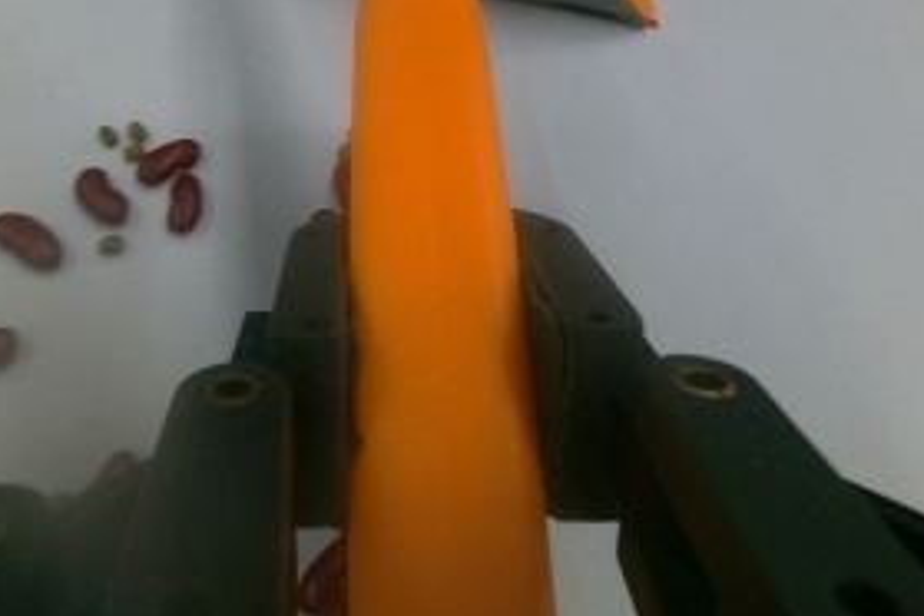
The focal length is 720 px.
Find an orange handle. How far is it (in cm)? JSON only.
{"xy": [448, 548], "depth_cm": 7.3}
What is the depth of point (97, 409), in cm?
13.8
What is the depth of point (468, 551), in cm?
7.2
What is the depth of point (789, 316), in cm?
18.2
